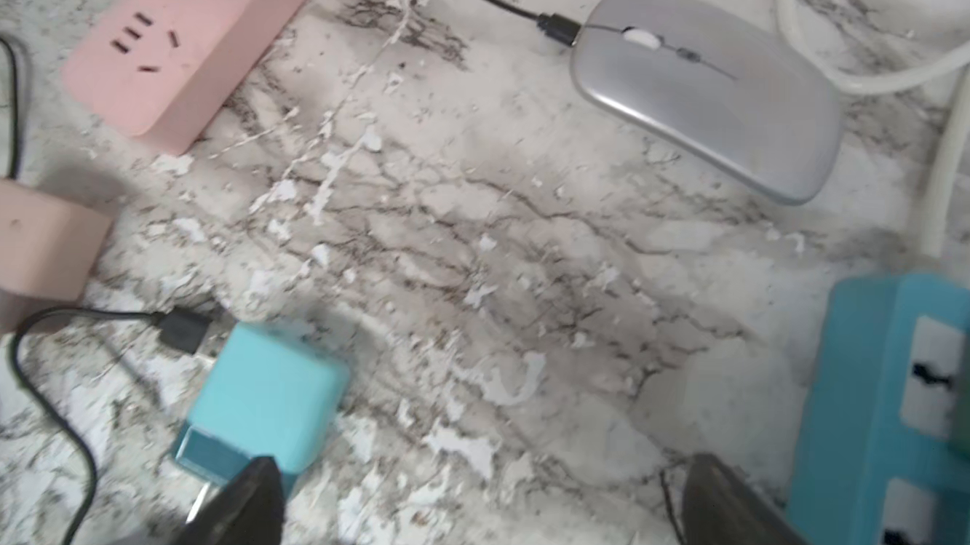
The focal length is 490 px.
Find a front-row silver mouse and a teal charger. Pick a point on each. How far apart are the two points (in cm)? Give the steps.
Front-row silver mouse: at (677, 65), depth ~ 19.0 cm
Teal charger: at (273, 386), depth ~ 15.8 cm
Offset in the image plane ~ 17.8 cm
Depth offset = 19.0 - 15.8 = 3.2 cm
Total distance = sqrt(offset in the image plane**2 + depth offset**2) = sqrt(17.8**2 + 3.2**2) = 18.1 cm
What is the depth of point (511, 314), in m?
0.190
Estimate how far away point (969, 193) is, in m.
0.202
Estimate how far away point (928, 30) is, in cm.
21.8
